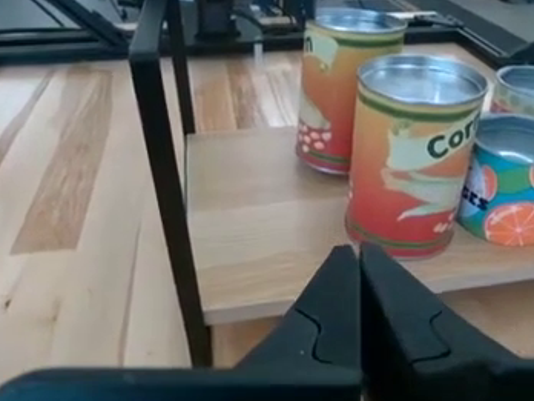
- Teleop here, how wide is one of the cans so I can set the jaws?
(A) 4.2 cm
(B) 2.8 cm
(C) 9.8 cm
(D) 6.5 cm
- (D) 6.5 cm
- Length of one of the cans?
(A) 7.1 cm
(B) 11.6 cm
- (B) 11.6 cm
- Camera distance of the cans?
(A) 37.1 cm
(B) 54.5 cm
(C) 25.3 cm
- (C) 25.3 cm
